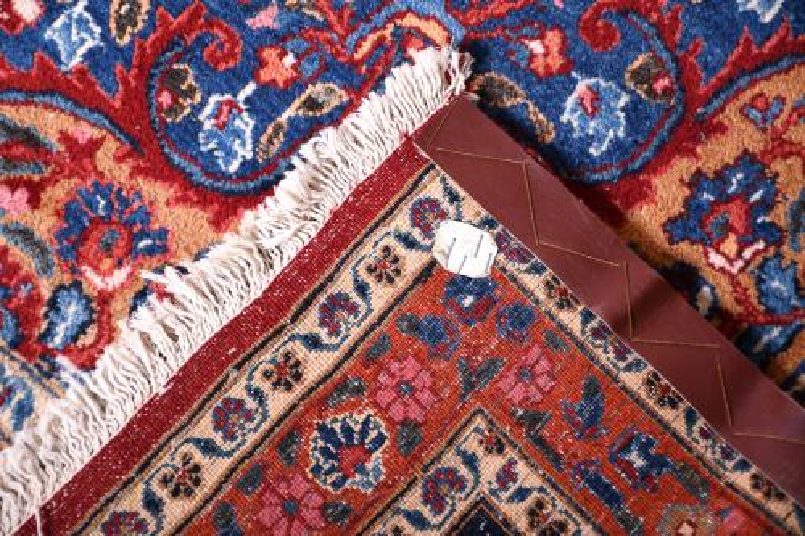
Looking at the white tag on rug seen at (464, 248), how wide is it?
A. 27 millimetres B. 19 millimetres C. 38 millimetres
C
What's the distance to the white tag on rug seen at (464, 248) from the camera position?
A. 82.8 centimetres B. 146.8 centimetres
A
